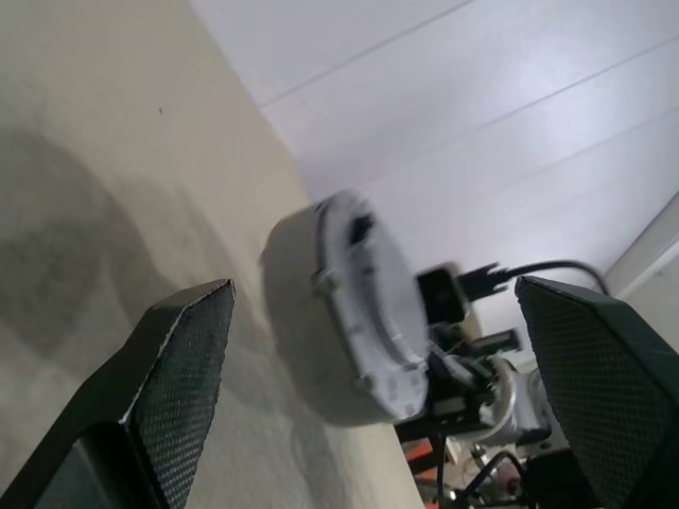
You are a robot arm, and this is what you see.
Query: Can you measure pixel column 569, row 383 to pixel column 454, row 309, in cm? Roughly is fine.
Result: 20 cm
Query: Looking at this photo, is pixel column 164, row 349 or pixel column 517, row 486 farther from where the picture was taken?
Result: Pixel column 517, row 486
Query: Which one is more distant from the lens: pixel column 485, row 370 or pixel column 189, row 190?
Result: Pixel column 189, row 190
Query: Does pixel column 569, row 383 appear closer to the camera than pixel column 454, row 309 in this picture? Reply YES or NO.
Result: YES
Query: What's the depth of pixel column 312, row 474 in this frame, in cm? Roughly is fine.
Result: 30 cm
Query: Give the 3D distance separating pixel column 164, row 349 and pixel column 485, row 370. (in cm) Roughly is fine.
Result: 24 cm
